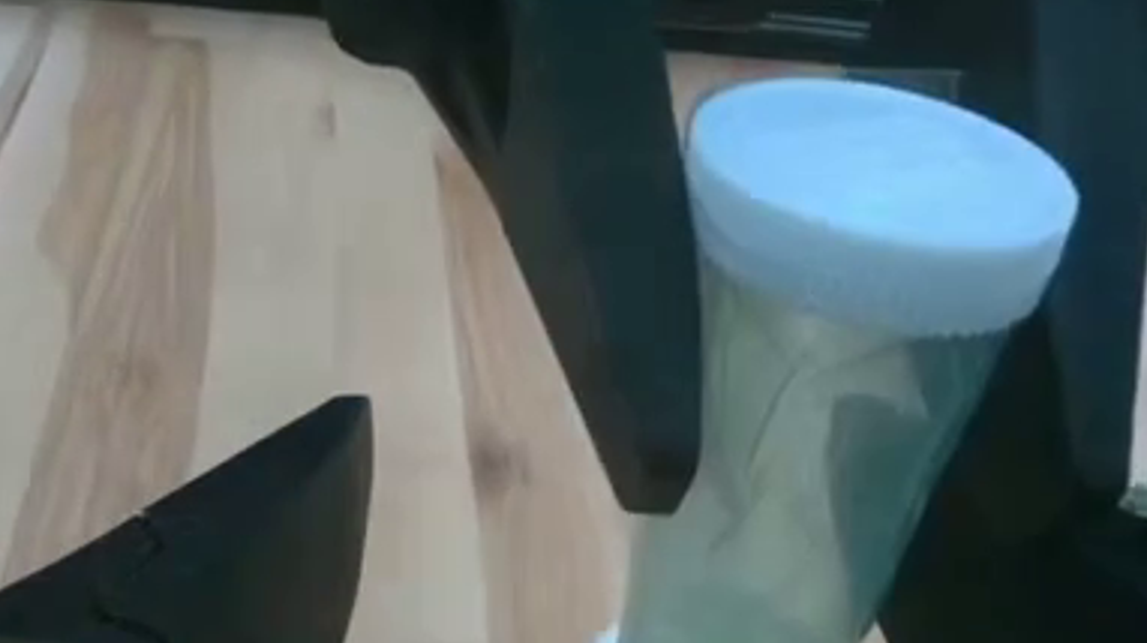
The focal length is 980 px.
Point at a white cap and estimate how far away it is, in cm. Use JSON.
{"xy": [881, 208], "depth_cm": 6.3}
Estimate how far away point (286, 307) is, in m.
0.357
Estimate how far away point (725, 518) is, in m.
0.078
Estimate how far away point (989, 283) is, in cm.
6.2
